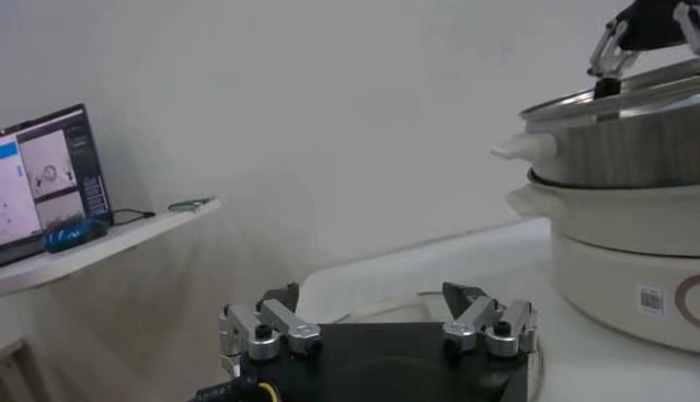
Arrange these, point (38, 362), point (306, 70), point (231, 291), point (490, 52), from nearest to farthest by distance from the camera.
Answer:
point (490, 52) → point (306, 70) → point (231, 291) → point (38, 362)

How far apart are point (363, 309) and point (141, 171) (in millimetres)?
598

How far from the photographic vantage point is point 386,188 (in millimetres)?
728

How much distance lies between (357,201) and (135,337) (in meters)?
0.67

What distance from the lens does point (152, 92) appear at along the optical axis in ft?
2.49

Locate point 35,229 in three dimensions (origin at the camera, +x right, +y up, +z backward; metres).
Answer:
(-0.648, -0.058, -0.738)

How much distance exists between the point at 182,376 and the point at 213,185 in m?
0.50

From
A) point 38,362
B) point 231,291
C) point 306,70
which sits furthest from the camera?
point 38,362

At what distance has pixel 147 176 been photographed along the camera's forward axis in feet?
2.63

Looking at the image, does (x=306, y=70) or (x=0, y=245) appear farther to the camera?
(x=0, y=245)

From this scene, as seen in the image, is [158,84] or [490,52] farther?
[158,84]

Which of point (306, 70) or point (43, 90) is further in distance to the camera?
point (43, 90)

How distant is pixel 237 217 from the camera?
0.79 meters

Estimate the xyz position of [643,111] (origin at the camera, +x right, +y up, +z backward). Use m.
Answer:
(0.211, 0.064, -0.254)

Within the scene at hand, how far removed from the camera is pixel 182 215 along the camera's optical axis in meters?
0.55

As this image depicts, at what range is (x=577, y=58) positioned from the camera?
2.057 feet

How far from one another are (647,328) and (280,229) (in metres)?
0.63

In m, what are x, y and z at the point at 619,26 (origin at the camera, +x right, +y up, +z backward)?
(0.258, 0.167, -0.341)

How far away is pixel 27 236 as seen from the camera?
74.2cm

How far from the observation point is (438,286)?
21.17 inches

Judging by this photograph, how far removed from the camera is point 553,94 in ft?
2.12

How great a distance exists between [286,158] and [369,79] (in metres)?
0.23

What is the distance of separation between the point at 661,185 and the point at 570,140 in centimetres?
7.5
